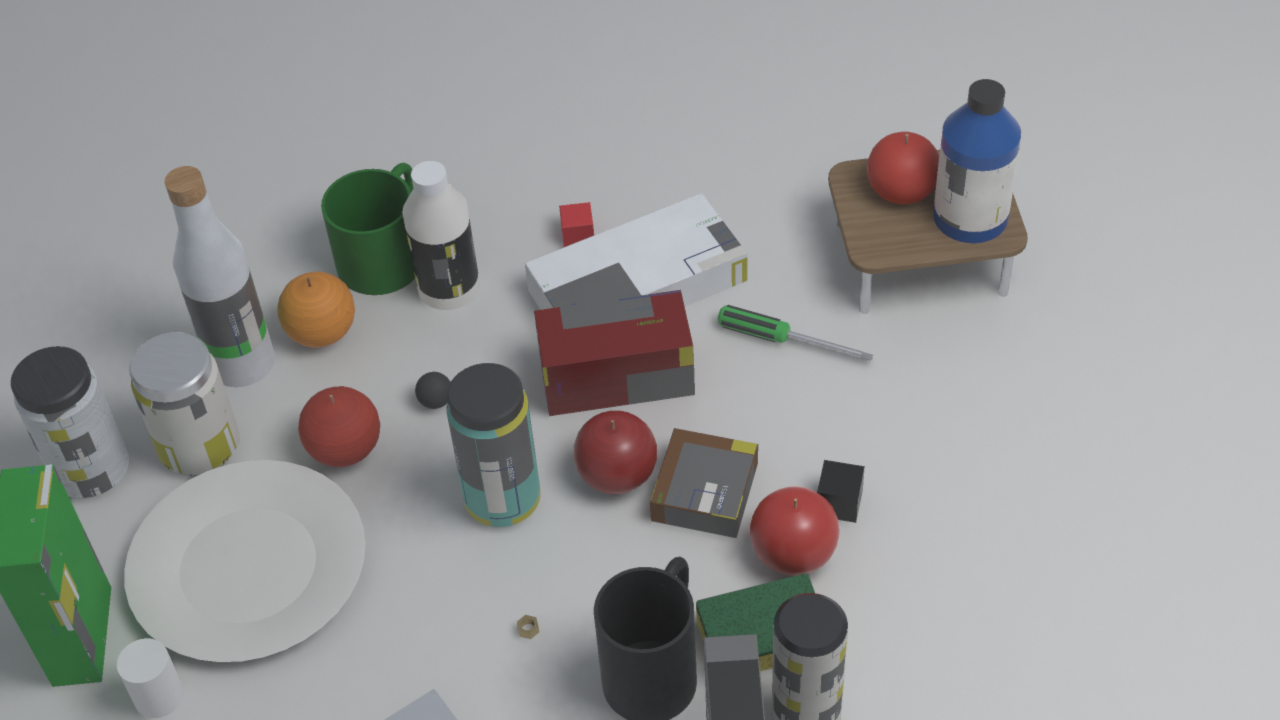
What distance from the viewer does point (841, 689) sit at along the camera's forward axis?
4.639 feet

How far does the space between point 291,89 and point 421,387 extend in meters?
0.45

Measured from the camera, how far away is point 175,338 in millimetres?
1582

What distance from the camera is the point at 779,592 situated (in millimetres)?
1502

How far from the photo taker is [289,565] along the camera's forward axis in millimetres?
1568

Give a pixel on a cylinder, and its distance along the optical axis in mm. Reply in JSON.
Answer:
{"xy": [150, 678], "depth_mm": 1448}

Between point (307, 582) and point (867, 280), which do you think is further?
point (867, 280)

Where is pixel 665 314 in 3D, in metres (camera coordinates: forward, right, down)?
(1.638, 0.022, -0.039)

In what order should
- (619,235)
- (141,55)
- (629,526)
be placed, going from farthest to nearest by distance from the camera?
(141,55) → (619,235) → (629,526)

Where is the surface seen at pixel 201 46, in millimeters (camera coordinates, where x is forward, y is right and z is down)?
(1990, -457, -326)

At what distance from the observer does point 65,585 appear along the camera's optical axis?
1435mm

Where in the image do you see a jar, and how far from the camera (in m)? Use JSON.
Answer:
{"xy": [493, 444], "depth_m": 1.494}

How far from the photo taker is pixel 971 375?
1669mm

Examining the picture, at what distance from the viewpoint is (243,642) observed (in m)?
1.51

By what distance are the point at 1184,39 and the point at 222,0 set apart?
1.00 meters

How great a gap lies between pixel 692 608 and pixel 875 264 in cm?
40.5

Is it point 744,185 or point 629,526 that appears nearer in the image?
point 629,526

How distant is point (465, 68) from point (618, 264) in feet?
1.16

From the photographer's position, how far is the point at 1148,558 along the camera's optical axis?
5.058 ft
